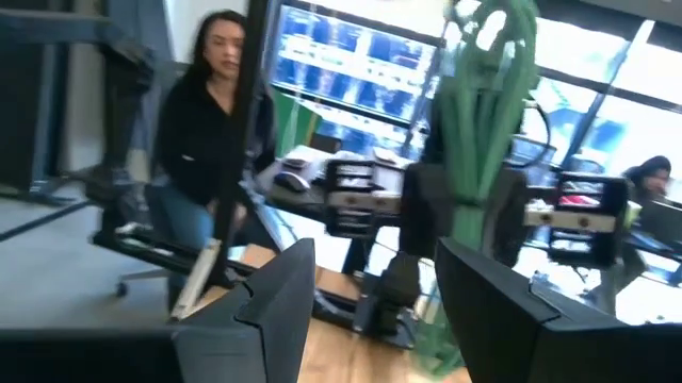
How far does the camera sit from the spot at (128, 145)?
Options: 69 centimeters | 38 centimeters
69 centimeters
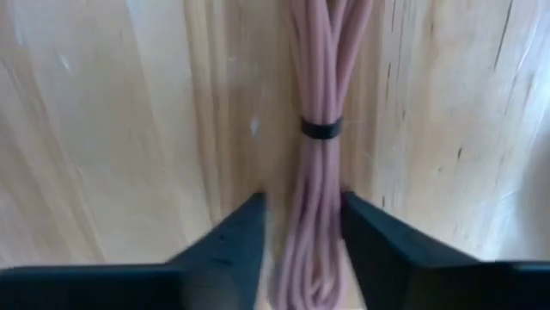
How far does the camera sit from the spot at (211, 224)?
Options: 5 centimeters | 11 centimeters | 22 centimeters
11 centimeters
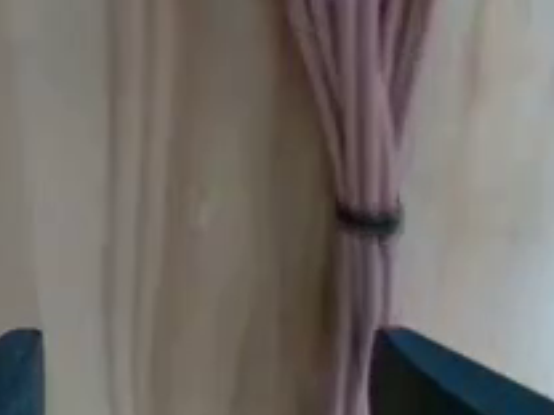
How far does the camera sit from the spot at (38, 389)?
Options: 10 centimeters | 6 centimeters | 4 centimeters
10 centimeters
